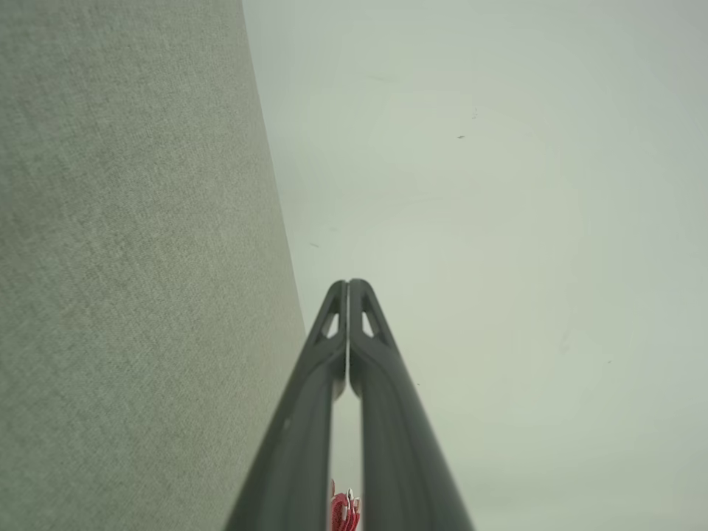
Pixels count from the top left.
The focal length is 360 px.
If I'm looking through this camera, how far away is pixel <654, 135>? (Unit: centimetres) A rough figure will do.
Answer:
52 centimetres
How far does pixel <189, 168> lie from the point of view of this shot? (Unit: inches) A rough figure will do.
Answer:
10 inches
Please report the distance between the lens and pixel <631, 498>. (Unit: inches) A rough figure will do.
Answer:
32 inches
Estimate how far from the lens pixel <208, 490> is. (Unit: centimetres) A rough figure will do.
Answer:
24 centimetres
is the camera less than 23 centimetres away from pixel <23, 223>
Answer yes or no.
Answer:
yes
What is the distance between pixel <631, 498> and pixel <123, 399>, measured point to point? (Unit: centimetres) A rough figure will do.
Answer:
111 centimetres
